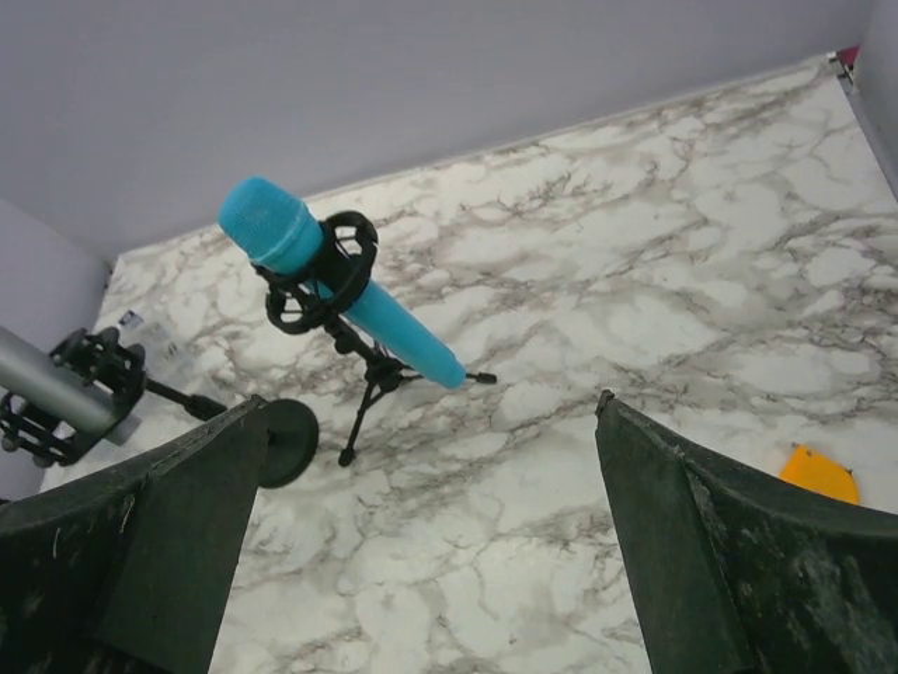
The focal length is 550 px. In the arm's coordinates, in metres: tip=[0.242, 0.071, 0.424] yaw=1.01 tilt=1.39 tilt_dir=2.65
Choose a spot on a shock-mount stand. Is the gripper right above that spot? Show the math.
Shock-mount stand: at (298, 291)
Spot straight below the gripper: (606, 573)
Error right in the image ≈ -0.141 m
Error up in the image ≈ 0.147 m
Image right, in the arm's axes = (cos(yaw), sin(yaw)) = (cos(1.01), sin(1.01)) = (0.532, 0.847)
Image up, in the arm's axes = (-sin(yaw), cos(yaw)) = (-0.847, 0.532)
Move = error right × image right + error up × image up = -0.141 × (0.532, 0.847) + 0.147 × (-0.847, 0.532) = (-0.200, -0.041) m
Target = tip + move = (0.242, 0.071) + (-0.200, -0.041) = (0.042, 0.030) m
Length of the move = √((-0.200)² + (-0.041)²) = 0.204 m
Lined up (within 0.02 m)? 0.204 ≥ 0.02, so no
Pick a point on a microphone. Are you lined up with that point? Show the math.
Microphone: at (32, 378)
Spot straight below the gripper: (606, 573)
Error right in the image ≈ -0.329 m
Error up in the image ≈ 0.105 m
Image right, in the arm's axes = (cos(yaw), sin(yaw)) = (cos(1.01), sin(1.01)) = (0.532, 0.847)
Image up, in the arm's axes = (-sin(yaw), cos(yaw)) = (-0.847, 0.532)
Move = error right × image right + error up × image up = -0.329 × (0.532, 0.847) + 0.105 × (-0.847, 0.532) = (-0.264, -0.223) m
Target = tip + move = (0.242, 0.071) + (-0.264, -0.223) = (-0.022, -0.152) m
Length of the move = √((-0.264)² + (-0.223)²) = 0.346 m
Lined up (within 0.02 m)? 0.346 ≥ 0.02, so no
